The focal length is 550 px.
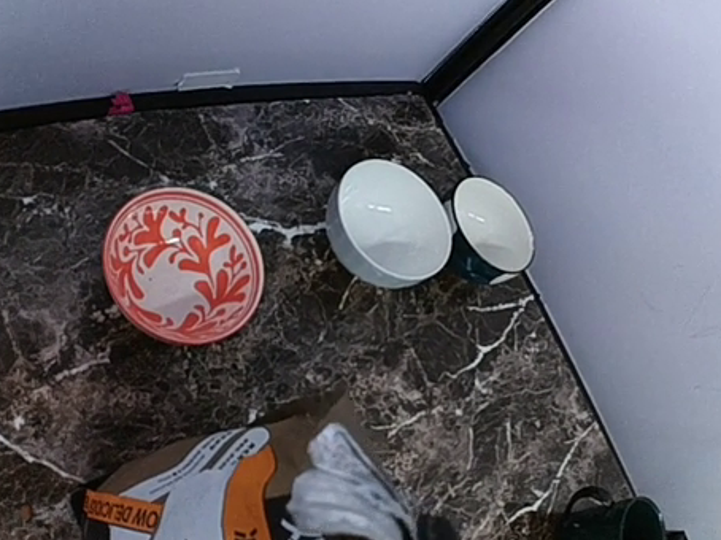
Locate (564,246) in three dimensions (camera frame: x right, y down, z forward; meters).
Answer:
(0.261, -0.029, 0.666)

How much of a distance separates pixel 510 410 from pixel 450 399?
3.16 inches

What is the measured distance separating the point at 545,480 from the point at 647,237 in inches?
11.94

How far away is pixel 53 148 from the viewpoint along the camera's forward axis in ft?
1.273

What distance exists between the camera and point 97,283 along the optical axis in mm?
370

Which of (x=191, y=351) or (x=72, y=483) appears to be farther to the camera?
(x=191, y=351)

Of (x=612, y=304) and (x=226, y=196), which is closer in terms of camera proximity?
(x=226, y=196)

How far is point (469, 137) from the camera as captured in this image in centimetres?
73.5

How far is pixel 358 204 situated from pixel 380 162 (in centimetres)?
4.3

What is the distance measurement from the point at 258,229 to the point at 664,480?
0.610 metres

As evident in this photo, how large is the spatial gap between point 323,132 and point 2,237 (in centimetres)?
33.4

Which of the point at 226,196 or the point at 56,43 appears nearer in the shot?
the point at 56,43

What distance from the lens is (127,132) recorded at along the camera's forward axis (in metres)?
0.432

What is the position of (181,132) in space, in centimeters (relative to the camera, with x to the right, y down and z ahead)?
(-16.2, -12.2, 46.3)

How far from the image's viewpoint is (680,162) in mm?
528

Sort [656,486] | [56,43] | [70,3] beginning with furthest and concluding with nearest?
[656,486] → [56,43] → [70,3]

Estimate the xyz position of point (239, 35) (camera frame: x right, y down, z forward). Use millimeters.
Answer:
(-117, -218, 472)

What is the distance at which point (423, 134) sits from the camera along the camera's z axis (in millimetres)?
650

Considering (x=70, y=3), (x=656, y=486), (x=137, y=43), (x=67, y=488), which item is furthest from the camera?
(x=656, y=486)

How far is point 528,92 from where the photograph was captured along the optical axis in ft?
2.134

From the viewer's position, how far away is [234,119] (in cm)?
50.1

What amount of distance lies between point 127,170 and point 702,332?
2.058ft

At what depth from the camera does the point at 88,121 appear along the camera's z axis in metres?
0.414
